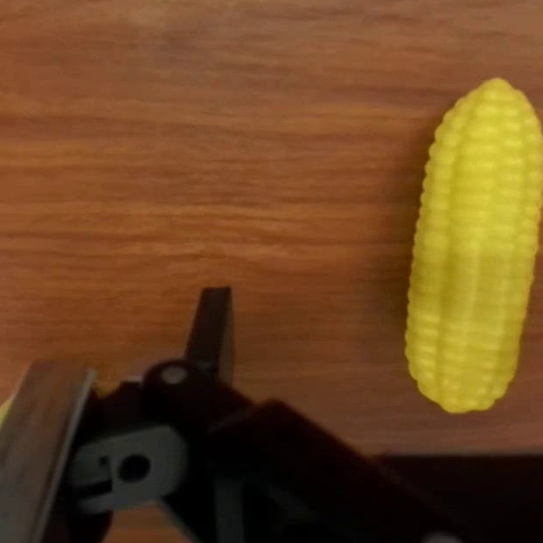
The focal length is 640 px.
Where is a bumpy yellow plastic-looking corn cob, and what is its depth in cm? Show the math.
Pixel: (486, 168)
Edge pixels: (449, 411), (502, 80)
Size in the image = √((502 - 449)² + (411 - 80)²) = 335 px
Physical size ≈ 9.1 cm
Distance from the camera = focal length · physical size / size in the image = 640 · 9.1 / 335 = 17.4 cm
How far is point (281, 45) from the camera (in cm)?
19.6
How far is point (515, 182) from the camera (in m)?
0.164
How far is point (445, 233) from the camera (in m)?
0.170
